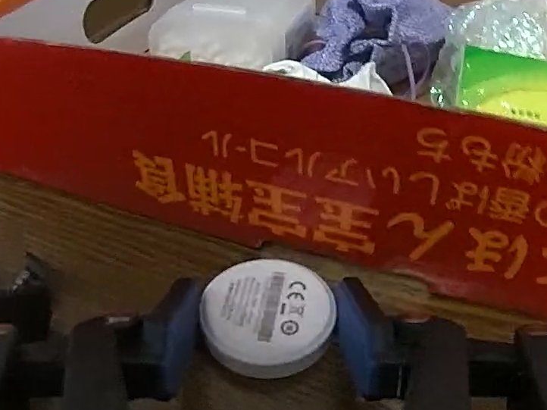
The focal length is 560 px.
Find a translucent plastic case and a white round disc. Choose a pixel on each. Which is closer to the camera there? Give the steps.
Translucent plastic case: pixel (229, 24), depth: about 26.5 cm
White round disc: pixel (269, 327), depth: about 14.0 cm
Compare the depths: 14.0 < 26.5
Closer: white round disc
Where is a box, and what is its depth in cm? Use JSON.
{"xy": [192, 130], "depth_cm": 16.9}
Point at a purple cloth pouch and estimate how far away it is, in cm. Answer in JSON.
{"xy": [373, 28], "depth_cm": 23.9}
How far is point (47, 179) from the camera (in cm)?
21.8
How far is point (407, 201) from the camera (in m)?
0.15
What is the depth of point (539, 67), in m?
0.19
